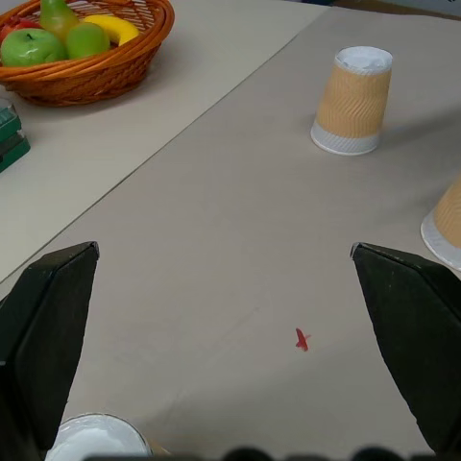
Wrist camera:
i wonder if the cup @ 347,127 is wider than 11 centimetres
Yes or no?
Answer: No
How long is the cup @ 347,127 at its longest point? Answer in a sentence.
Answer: The actual length of the cup @ 347,127 is close to 9.9 centimetres.
